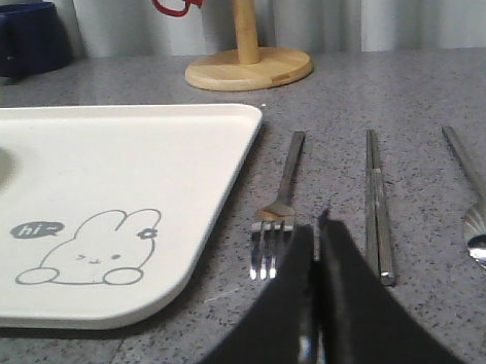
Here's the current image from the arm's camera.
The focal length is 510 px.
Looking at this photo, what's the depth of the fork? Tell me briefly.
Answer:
269mm, roughly.
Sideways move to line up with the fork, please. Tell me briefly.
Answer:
I'd say 25mm to the left.
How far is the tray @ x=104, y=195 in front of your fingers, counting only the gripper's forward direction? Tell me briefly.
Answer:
About 207mm.
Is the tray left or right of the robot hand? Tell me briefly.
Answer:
Should be left.
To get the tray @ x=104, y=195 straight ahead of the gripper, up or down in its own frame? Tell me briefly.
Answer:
The gripper should go down.
